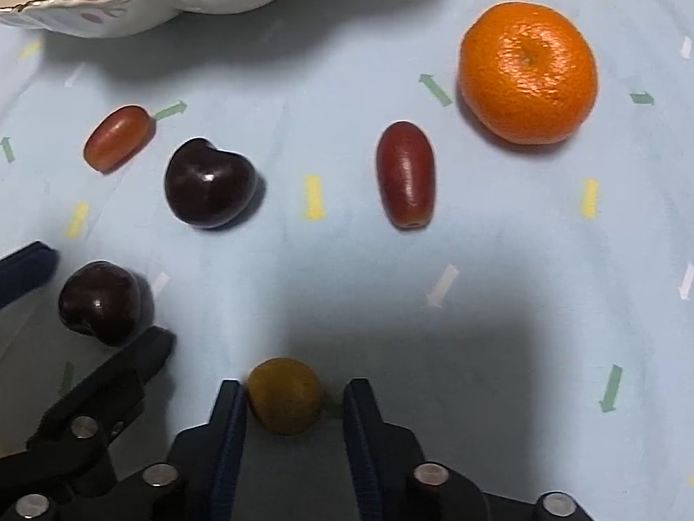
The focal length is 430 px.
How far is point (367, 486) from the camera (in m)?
0.083
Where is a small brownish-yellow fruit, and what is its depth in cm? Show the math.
Pixel: (285, 393)
Opposite edges: (273, 358), (298, 433)
Apparent span = sqrt((298 - 273)^2 + (433 - 358)^2) = 79 px
True span: about 2.3 cm
Distance = focal length * true span / apparent span = 430 * 2.3 / 79 = 12.5 cm
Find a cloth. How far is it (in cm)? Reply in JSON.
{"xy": [593, 323], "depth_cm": 11.5}
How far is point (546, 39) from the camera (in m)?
0.098
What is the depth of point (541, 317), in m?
0.120
